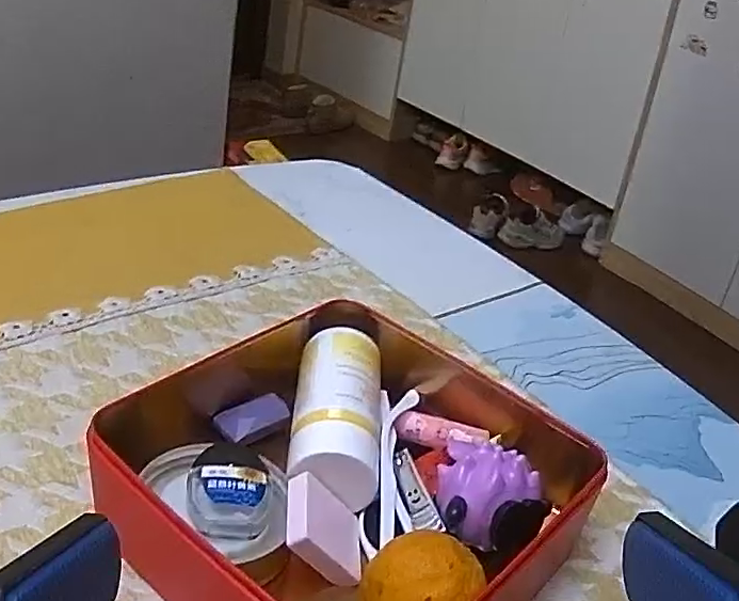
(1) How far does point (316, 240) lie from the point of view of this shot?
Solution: 0.642 m
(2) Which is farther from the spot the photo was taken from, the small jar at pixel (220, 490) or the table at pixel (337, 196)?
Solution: the table
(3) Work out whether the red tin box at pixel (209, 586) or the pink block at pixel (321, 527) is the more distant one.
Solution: the pink block
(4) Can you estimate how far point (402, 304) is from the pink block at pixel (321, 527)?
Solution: 0.259 m
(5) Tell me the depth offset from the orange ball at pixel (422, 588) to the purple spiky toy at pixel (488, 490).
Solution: 0.061 m
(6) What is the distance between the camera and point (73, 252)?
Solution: 0.568 m
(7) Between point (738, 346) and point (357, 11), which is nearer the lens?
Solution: point (738, 346)
